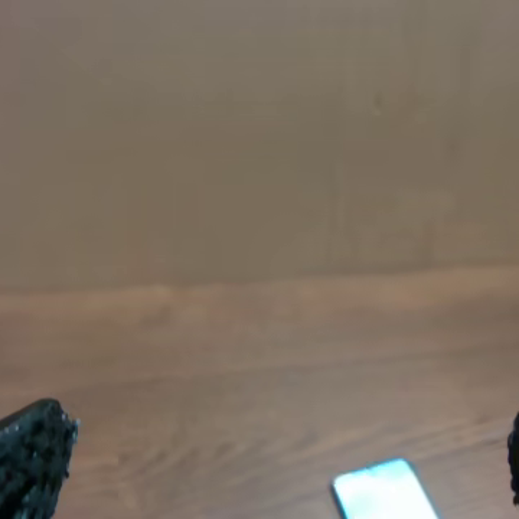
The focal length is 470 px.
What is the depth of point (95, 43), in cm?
46.7
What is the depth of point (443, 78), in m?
0.54
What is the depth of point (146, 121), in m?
0.52
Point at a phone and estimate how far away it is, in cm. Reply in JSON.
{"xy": [378, 490], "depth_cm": 40.3}
